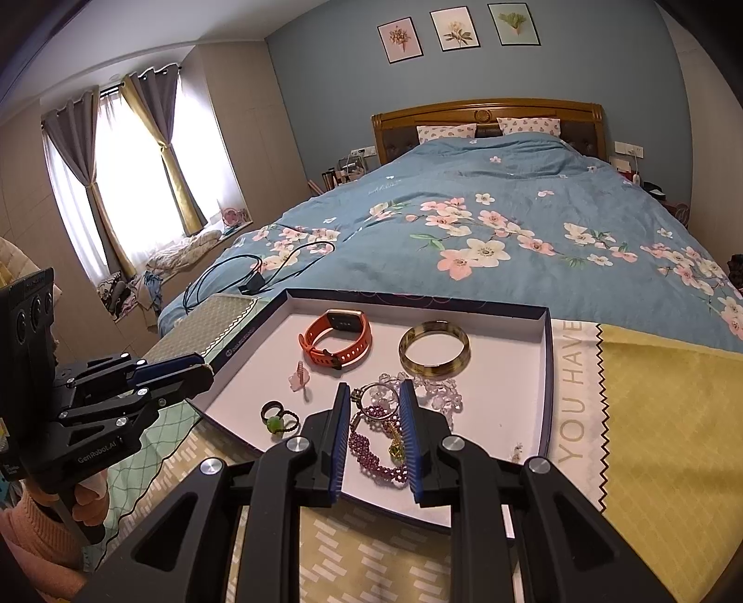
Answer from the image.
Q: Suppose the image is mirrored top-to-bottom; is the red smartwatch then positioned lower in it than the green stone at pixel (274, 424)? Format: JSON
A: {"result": "yes"}
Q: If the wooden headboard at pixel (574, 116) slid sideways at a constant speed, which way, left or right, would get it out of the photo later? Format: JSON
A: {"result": "left"}
